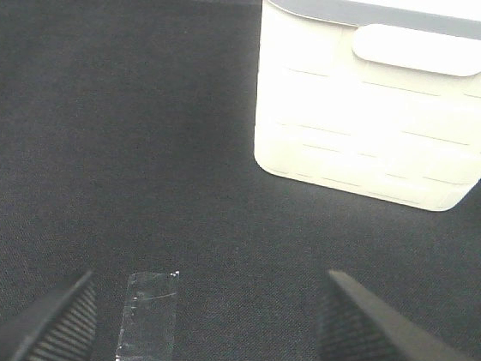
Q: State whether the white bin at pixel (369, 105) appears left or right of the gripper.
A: Right
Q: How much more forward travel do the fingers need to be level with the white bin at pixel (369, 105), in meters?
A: Roughly 0.242 meters
